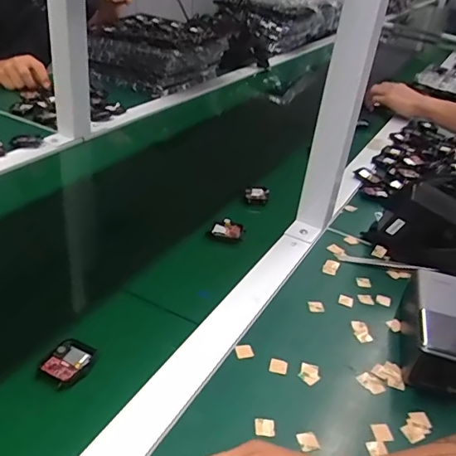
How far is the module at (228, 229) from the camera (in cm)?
64.0
